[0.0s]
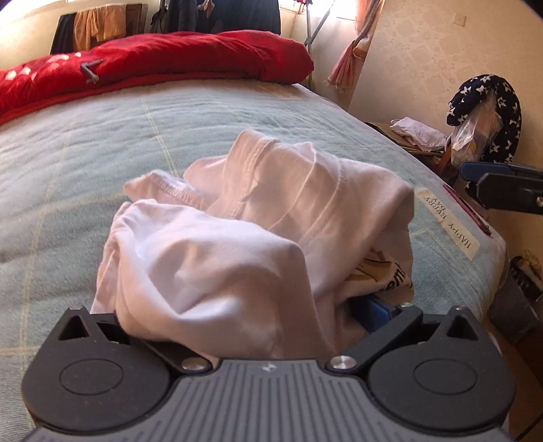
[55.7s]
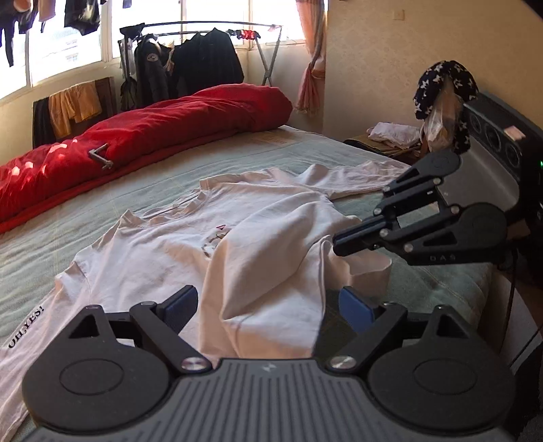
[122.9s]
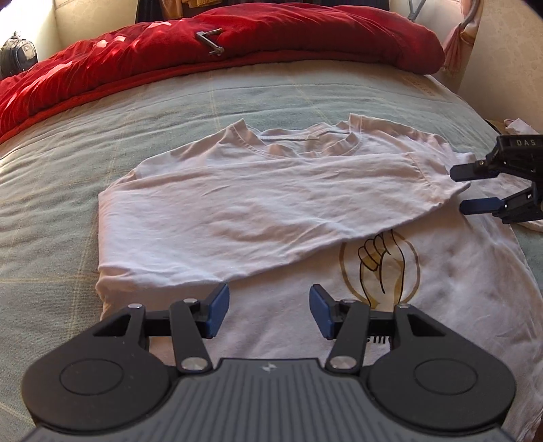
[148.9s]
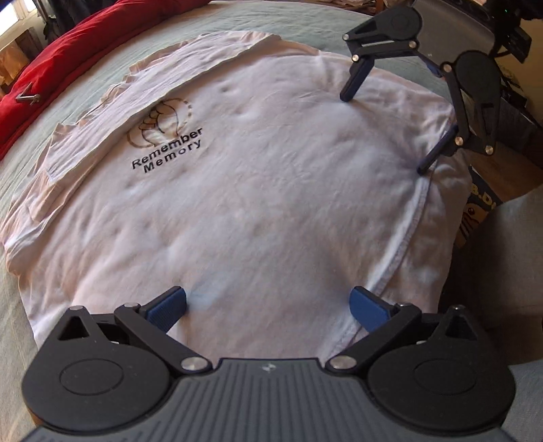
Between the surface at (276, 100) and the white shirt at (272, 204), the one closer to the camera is the white shirt at (272, 204).
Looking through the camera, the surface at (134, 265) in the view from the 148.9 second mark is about 16.2 centimeters away.
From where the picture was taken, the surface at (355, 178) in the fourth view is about 17.6 centimeters away.
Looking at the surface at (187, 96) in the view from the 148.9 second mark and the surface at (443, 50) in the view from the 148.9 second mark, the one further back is the surface at (187, 96) in the view from the 148.9 second mark.
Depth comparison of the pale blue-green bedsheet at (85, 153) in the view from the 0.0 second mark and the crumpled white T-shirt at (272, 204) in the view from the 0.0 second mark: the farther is the pale blue-green bedsheet.
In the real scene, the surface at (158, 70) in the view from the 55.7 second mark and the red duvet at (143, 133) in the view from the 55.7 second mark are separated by 88.2 centimeters, point to point.
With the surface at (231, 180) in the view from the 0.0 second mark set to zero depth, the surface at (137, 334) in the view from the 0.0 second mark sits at -7.5 centimeters.
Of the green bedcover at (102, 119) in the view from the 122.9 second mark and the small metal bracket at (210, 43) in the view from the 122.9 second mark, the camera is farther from the small metal bracket.
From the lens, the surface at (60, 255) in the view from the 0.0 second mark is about 16.5 centimeters away.
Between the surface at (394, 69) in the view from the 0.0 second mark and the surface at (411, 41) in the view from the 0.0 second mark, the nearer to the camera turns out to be the surface at (411, 41) in the view from the 0.0 second mark.
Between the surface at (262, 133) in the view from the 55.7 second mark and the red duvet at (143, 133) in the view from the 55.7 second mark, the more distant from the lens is the surface at (262, 133) in the view from the 55.7 second mark.
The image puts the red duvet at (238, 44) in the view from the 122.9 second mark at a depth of 48.8 centimeters.
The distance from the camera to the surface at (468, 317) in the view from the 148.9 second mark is 7.1 centimeters.
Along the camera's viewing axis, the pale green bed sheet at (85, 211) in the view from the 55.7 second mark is 48.4 centimeters out.
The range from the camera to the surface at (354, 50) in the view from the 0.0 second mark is 154.7 centimeters.
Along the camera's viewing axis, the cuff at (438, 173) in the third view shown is 27.2 centimeters out.
